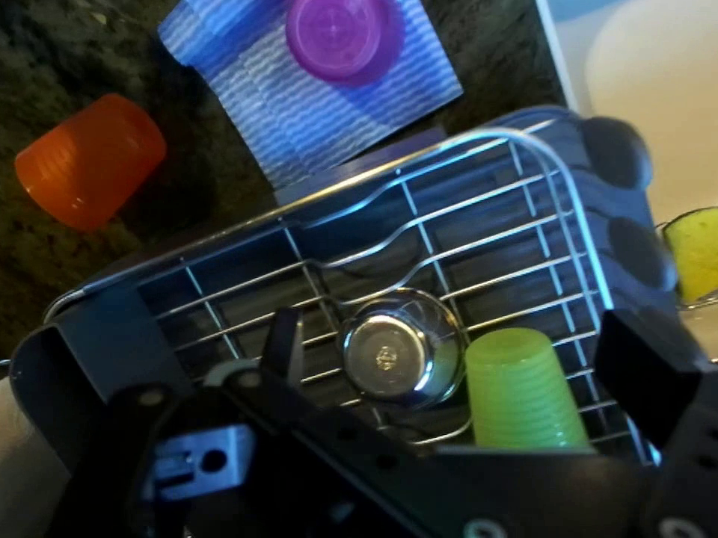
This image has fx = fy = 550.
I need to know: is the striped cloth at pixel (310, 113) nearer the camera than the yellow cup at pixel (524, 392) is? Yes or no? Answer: No.
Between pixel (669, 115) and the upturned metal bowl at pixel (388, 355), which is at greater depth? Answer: Pixel (669, 115).
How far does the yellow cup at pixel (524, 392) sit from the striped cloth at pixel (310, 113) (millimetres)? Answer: 244 mm.
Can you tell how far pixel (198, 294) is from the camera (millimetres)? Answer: 421 mm.
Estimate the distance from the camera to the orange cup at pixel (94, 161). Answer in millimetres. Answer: 380 mm.
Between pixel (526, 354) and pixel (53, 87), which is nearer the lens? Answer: Pixel (526, 354).
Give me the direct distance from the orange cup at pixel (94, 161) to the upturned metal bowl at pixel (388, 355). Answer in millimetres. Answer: 244 mm.
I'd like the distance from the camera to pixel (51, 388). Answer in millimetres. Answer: 350 mm.
